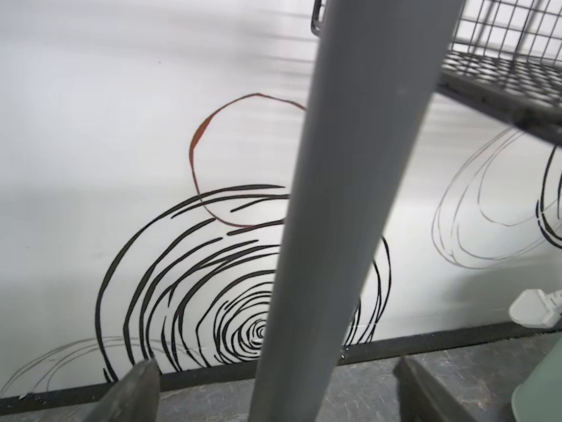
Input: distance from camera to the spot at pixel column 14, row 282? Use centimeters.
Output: 26.6 cm.
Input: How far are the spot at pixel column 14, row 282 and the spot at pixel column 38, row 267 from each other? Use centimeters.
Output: 2.3 cm.
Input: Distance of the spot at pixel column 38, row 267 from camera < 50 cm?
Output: Yep.
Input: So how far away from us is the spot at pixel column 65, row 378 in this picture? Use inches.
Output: 12.8 in.
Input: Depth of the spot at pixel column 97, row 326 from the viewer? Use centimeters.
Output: 31.0 cm.
